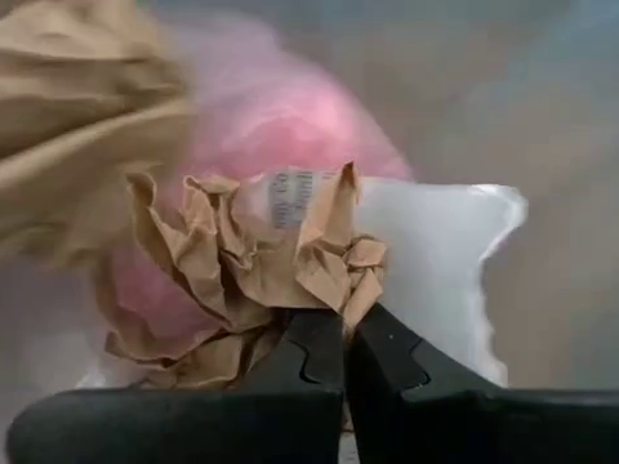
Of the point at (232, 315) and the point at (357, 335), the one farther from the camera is the point at (232, 315).
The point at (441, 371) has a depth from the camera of 6 centimeters.
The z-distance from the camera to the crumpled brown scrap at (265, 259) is 10 centimeters.
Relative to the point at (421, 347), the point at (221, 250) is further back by 3 centimeters.
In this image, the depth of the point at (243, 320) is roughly 10 centimeters.
